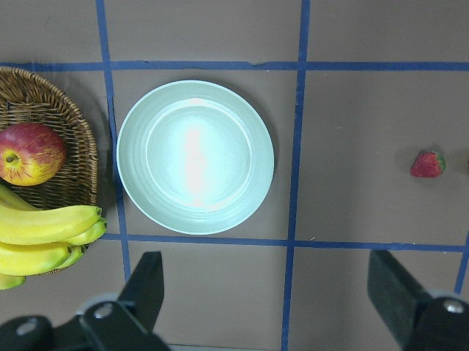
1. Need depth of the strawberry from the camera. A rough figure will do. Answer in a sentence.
The strawberry appears at a camera distance of 41 cm.
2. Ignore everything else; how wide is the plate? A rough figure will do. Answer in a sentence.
The plate is approximately 20 cm in width.
